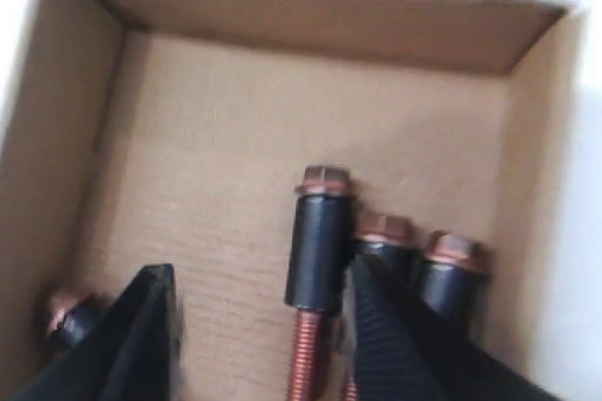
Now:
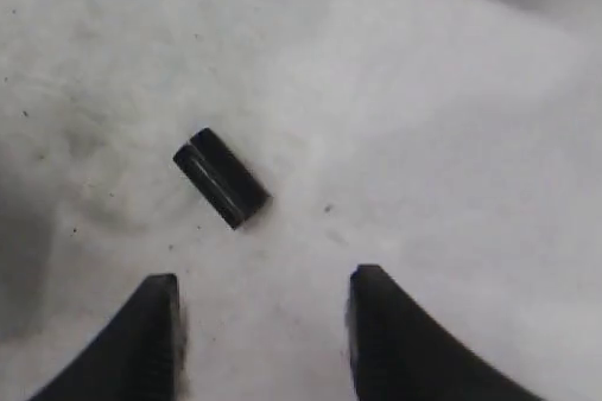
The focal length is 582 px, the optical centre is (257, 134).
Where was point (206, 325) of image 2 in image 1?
out of view
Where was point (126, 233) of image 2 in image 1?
out of view
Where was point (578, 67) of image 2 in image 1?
out of view
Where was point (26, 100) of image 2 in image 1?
out of view
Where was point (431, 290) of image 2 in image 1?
out of view
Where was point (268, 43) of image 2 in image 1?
out of view
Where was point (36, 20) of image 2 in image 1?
out of view
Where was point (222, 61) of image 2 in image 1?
out of view
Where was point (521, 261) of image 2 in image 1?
out of view
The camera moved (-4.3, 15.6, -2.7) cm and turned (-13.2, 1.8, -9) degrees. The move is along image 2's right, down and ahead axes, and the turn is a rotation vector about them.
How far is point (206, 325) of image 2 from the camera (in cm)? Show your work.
Match in image 1: out of view, so can't triangulate
Estimated depth ≈ 22.2 cm
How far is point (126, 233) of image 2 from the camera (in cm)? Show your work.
Match in image 1: out of view, so can't triangulate
Estimated depth ≈ 22.6 cm
